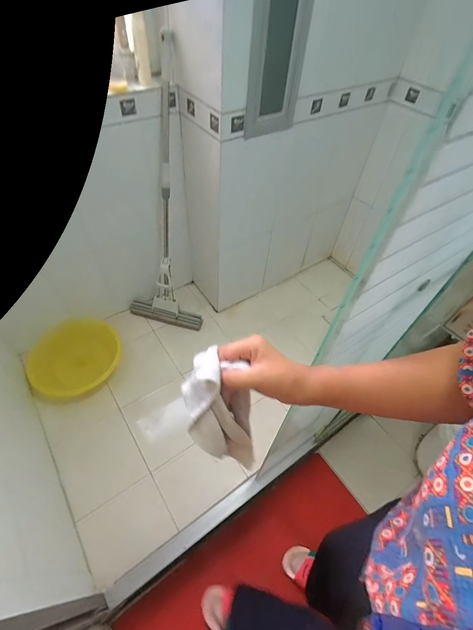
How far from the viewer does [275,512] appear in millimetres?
1192

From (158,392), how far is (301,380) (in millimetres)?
1168

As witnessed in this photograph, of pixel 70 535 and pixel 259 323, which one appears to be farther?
pixel 259 323

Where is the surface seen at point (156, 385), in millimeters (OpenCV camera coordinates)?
(-365, 320, 1436)

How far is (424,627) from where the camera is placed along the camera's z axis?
0.204m

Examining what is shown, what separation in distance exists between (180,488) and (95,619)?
0.393m

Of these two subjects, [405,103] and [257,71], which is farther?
[405,103]

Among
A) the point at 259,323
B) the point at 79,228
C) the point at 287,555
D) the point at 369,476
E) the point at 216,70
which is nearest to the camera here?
the point at 216,70

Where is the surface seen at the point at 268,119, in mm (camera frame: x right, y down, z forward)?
(111, -675, 1087)

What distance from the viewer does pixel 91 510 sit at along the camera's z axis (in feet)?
3.589

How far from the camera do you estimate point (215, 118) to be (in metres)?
1.018

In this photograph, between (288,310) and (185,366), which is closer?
(185,366)

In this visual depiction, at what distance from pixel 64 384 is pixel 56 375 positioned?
5.0cm

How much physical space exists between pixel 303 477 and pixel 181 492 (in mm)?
475

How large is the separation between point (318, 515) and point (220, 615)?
1.518 ft

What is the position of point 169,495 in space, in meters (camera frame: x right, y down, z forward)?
(-0.242, 0.651, 1.131)

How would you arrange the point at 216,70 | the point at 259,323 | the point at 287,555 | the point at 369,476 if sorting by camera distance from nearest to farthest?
the point at 216,70
the point at 287,555
the point at 369,476
the point at 259,323

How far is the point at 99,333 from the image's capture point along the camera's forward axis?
148.4 cm

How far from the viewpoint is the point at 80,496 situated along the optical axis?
1113 millimetres

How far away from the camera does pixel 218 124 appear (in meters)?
1.019

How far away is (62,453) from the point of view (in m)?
1.182

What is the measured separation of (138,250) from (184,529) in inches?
44.82

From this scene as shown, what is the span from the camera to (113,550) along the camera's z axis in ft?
3.321
